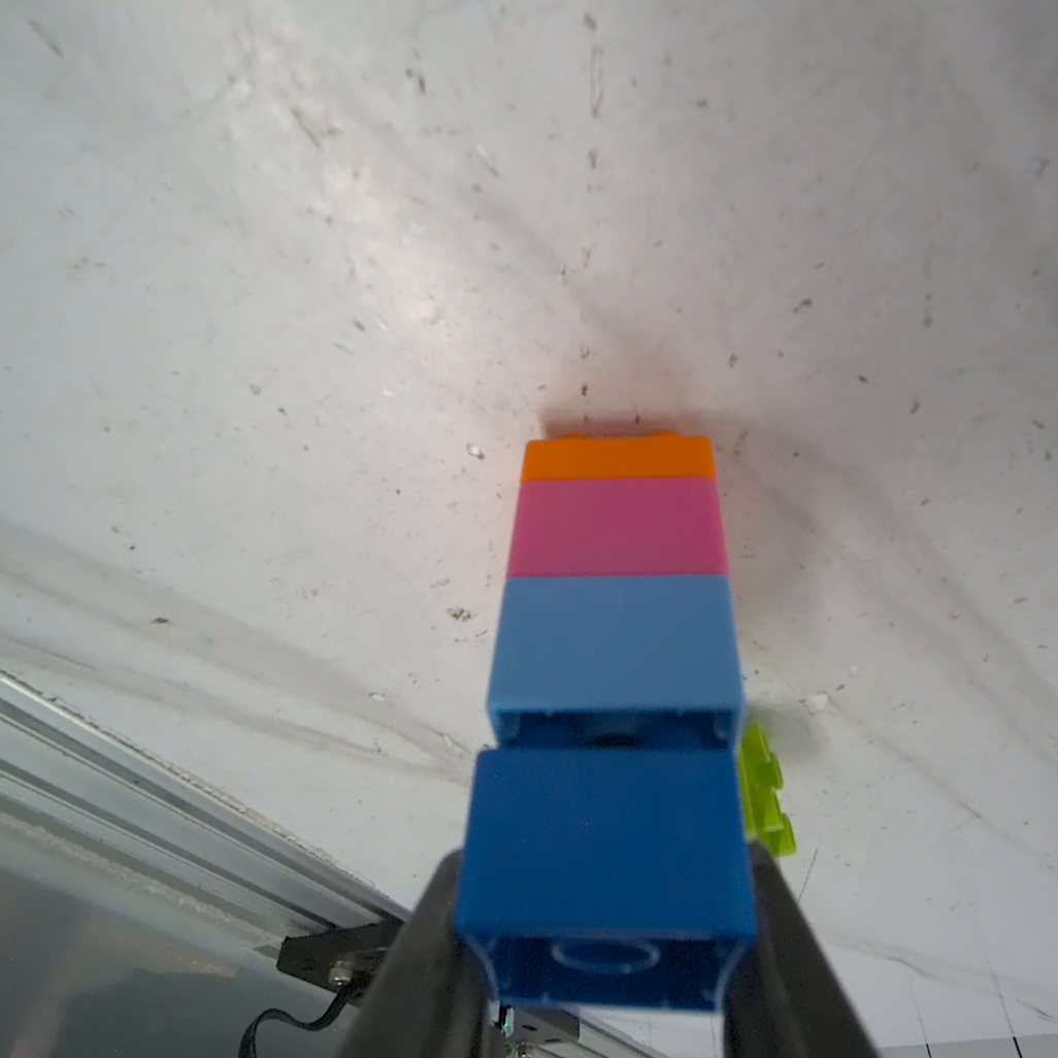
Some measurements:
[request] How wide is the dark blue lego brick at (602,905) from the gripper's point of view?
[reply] The estimated width of the dark blue lego brick at (602,905) is 3.1 centimetres.
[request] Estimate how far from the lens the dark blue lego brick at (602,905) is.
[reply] The dark blue lego brick at (602,905) has a depth from the camera of 7.3 centimetres.
